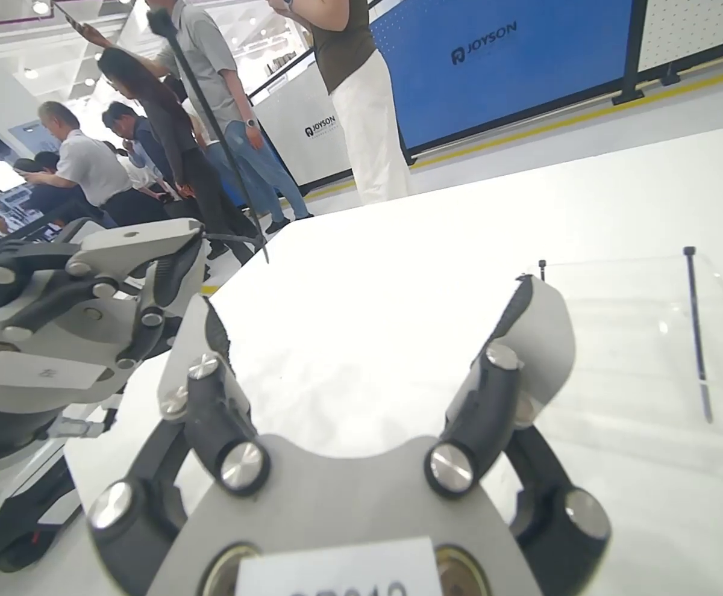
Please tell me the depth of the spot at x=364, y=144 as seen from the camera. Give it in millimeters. 1040 mm.
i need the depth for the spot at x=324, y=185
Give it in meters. 2.859 m.
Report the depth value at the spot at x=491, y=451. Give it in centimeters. 6.4 cm.
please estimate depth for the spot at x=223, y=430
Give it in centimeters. 7.0 cm.
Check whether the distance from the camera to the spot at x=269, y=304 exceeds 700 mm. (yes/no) No.
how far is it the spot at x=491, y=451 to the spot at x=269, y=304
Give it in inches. 16.5 in.
